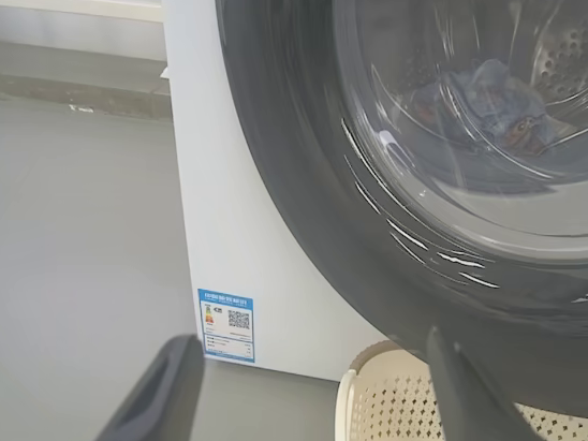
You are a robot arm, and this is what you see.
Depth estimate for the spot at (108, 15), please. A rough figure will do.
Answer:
About 53 in.
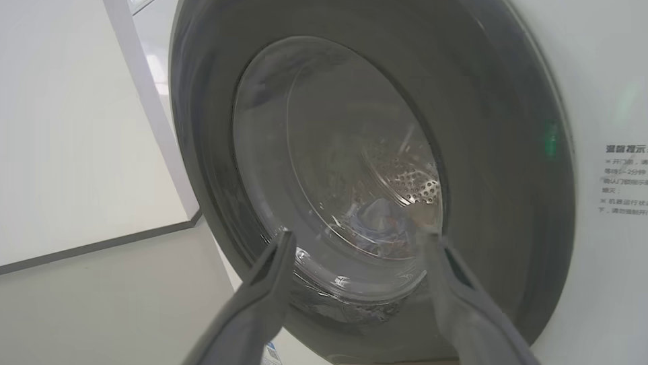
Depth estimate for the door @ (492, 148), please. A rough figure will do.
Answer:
About 9 in.
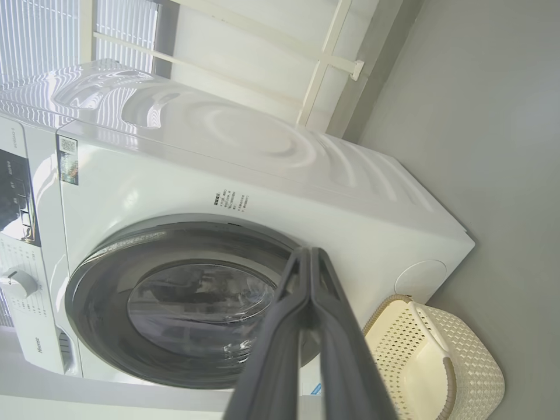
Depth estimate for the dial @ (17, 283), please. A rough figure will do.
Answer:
About 20 in.
